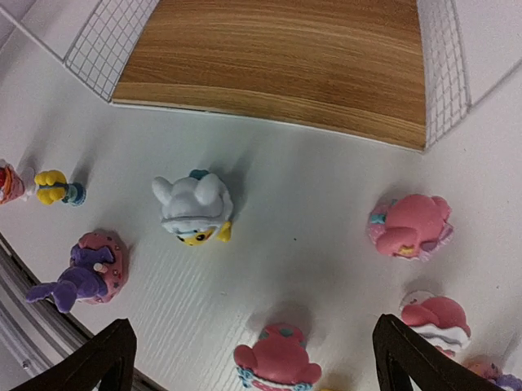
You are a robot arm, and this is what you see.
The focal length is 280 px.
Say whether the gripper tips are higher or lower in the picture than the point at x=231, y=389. Higher
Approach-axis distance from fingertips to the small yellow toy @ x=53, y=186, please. ~12.3 cm
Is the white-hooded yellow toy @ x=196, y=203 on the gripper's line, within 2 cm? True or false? False
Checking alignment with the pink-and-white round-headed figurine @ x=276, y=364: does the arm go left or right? Right
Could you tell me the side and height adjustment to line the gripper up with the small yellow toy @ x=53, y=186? Left 17.2 cm / up 0.7 cm
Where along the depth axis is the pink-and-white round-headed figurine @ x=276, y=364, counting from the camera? ~14.6 cm
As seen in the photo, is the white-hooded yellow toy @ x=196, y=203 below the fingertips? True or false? False
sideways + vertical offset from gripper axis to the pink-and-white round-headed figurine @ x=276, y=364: Right 1.3 cm / down 6.7 cm
